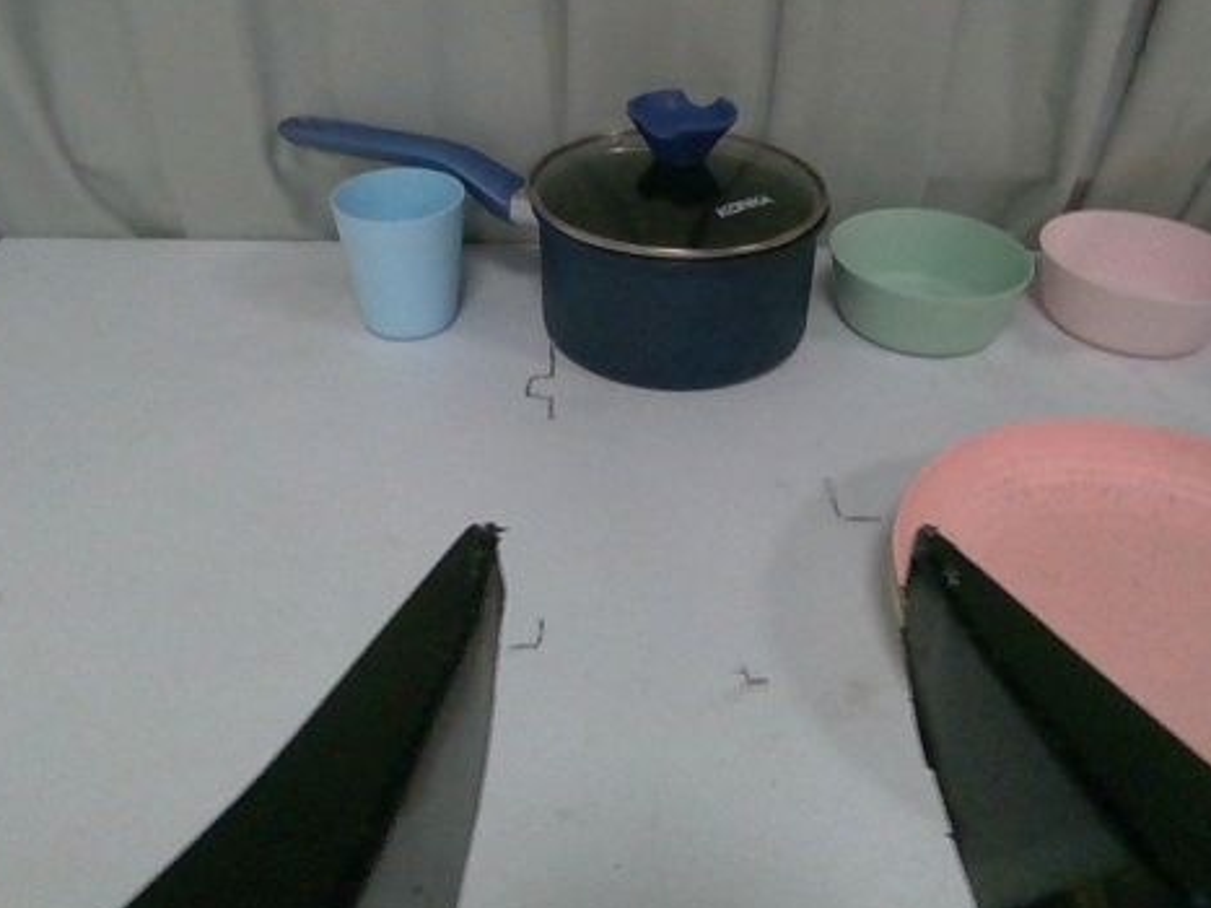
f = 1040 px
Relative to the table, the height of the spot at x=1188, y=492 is 0.018 metres.
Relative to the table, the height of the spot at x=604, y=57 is 0.142 metres.
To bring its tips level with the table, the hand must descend 0.263 metres.
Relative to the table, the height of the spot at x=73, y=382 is 0.000 metres.
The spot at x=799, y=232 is 0.090 metres above the table.
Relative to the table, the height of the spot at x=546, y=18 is 0.165 metres.
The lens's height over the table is 0.334 metres.
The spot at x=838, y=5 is 0.176 metres above the table.
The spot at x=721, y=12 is 0.170 metres above the table.
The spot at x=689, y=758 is 0.000 metres above the table.
